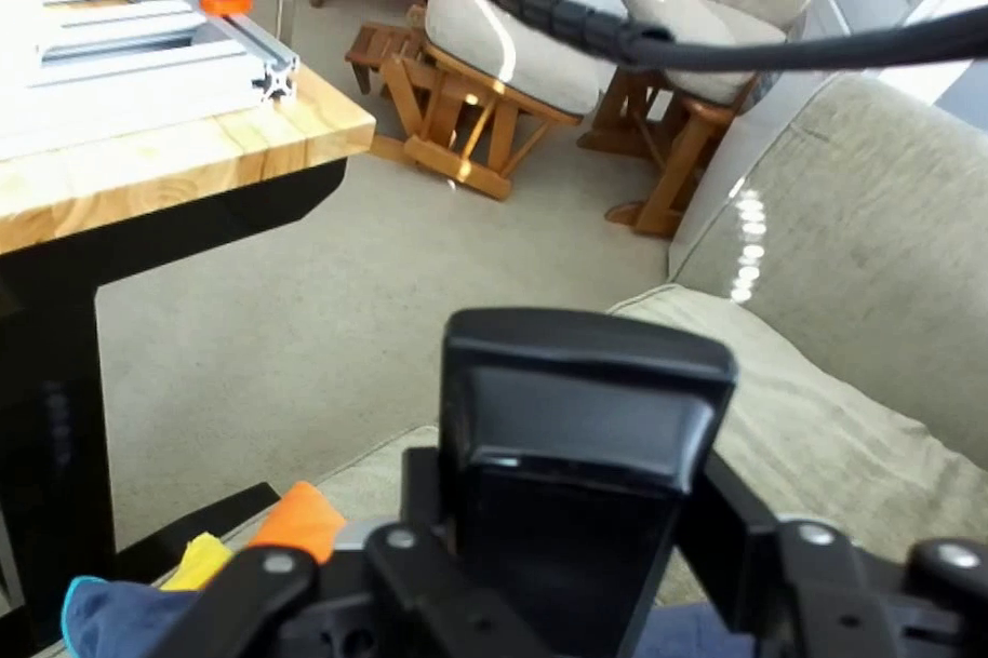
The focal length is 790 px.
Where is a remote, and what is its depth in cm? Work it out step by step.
Pixel: (559, 562)
Edge pixels: (440, 456), (685, 504)
Apparent span = sqrt((685 - 440)**2 + (504 - 456)**2) = 250 px
True span ~ 4.5 cm
Depth = focal length * true span / apparent span = 790 * 4.5 / 250 = 14.2 cm
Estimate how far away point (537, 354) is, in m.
0.147
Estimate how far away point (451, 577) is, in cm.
11.2
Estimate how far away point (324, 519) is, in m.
0.512
